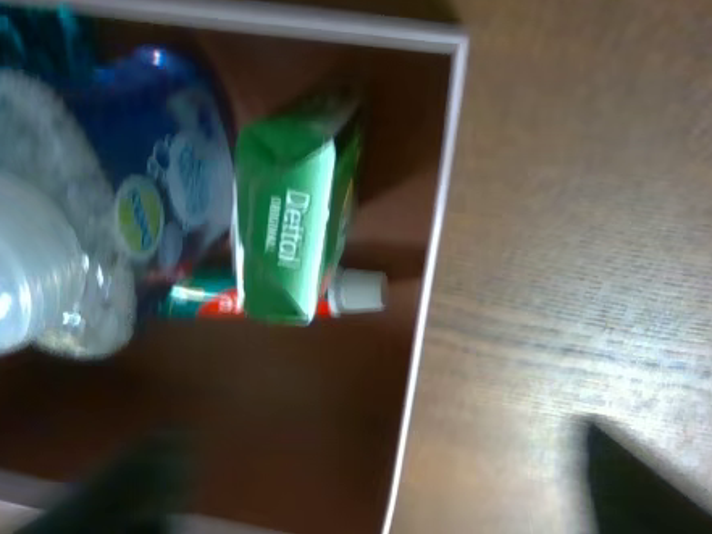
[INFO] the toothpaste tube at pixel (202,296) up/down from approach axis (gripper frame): down 4.5 cm
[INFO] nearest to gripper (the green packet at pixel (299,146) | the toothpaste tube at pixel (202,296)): the green packet
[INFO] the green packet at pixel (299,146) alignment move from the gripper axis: left 1.7 cm and up 4.2 cm
